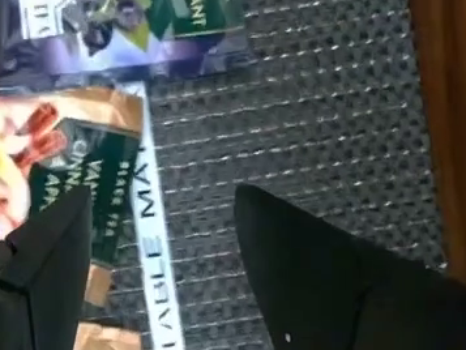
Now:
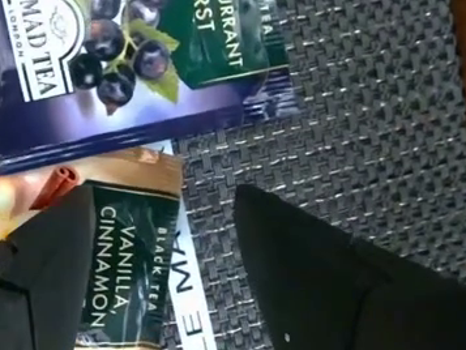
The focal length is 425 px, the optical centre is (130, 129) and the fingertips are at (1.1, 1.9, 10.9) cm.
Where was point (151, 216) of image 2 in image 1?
[119, 151]
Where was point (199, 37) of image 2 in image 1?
out of view
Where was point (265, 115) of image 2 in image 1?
[226, 69]
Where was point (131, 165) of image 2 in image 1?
[103, 105]
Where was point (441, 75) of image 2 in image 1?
[396, 46]
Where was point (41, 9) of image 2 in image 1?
out of view
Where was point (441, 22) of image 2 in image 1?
out of view
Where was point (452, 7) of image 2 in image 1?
out of view
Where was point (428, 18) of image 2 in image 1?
out of view
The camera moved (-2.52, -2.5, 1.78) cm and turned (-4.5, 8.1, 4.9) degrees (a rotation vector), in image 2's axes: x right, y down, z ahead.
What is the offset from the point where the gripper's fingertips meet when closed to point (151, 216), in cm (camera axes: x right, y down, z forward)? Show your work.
Same point in image 1: (119, 151)
Lens distortion: small
With the camera's turn undone = (119, 151) rotated by (4.5, -8.1, -4.9) degrees = (59, 121)
Parallax in y = 121 - 216 = -95 px
Pixels from centre = 121 - 129 = -8 px
Depth = (focal length * move down - pixels from centre * move ahead) / parallax = (425 * (-2.5) - (-8) * 1.78) / (-95) = (-1062.5 - (-14.24)) / (-95) = -1048.26 / (-95) = 11.0 cm
Right of the camera = (x - centre x) * depth / focal length = (151 - 130) * 11.0 / 425 = 0.5 cm
Down from the camera = (y - centre y) * depth / focal length = (216 - 129) * 11.0 / 425 = 2.3 cm
Offset = (right, down, depth) - fingertips = (0.5, 2.3, 11.0) - (1.1, 1.9, 10.9) = (-0.6, 0.4, 0.1) cm
If I closed now, would that point be between the fingertips? yes
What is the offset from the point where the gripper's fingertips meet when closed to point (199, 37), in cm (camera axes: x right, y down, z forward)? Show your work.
Same point in image 1: out of view, so can't triangulate
Depth ≈ 9.9 cm
Right of the camera = (x - centre x) * depth / focal length = (199 - 130) * 9.9 / 425 = 1.6 cm
Down from the camera = (y - centre y) * depth / focal length = (37 - 129) * 9.9 / 425 = -2.1 cm
Offset = (right, down, depth) - fingertips = (1.6, -2.1, 9.9) - (1.1, 1.9, 10.9) = (0.5, -4.0, -1.0) cm
If I closed now, would that point be between the fingertips? no
